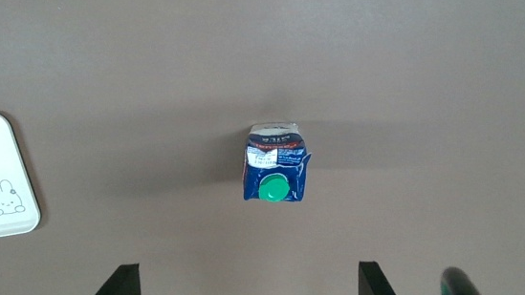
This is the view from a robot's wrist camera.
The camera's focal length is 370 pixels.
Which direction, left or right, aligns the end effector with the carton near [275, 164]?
right
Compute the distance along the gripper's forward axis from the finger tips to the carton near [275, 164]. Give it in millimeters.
245mm
